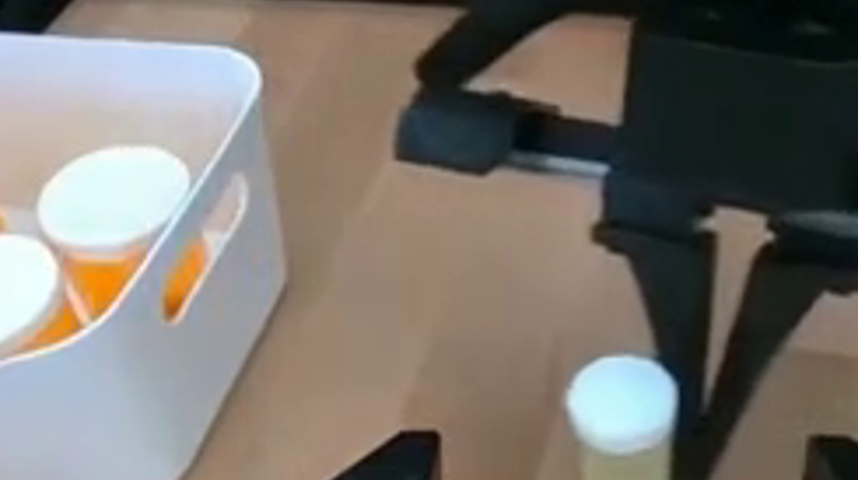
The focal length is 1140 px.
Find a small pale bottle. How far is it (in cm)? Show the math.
Position in the image: (625, 387)
Opposite edges: (583, 457), (670, 457)
Size in the image = 670 - 583 = 87 px
Physical size: about 2.2 cm
Distance = focal length * physical size / size in the image = 1140 * 2.2 / 87 = 28.8 cm
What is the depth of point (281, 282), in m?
0.402
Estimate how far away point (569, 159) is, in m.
0.298
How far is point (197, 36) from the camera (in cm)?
52.7
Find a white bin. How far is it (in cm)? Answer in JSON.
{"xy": [78, 429], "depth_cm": 30.9}
